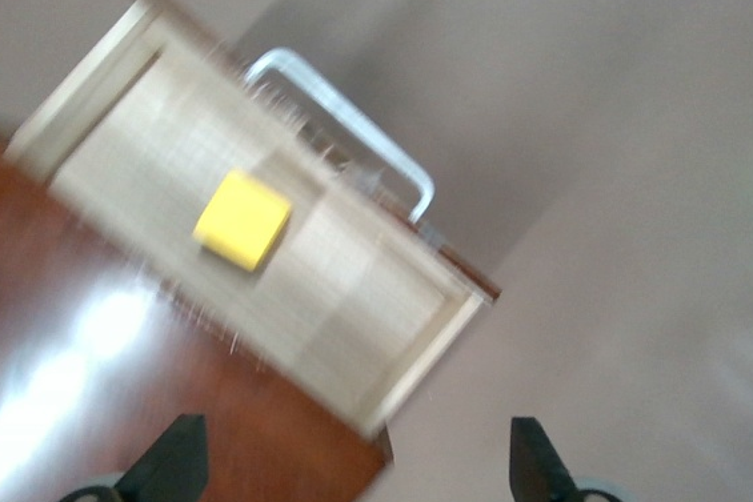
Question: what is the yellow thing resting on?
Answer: it's resting on the light-coloured bottom of an open drawer.

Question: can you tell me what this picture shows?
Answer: it's a blurry, tilted view from above of an open wooden drawer with a yellow block-like object inside, and two dark gripper fingers at the bottom edge.

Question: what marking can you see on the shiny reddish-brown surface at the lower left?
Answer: a bright white glare

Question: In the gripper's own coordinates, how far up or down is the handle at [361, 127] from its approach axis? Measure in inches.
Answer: 6.1 inches up.

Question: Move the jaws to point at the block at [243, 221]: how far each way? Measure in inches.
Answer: 3.8 inches left / 2.5 inches up.

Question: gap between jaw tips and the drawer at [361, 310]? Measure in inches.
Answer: 10.7 inches.

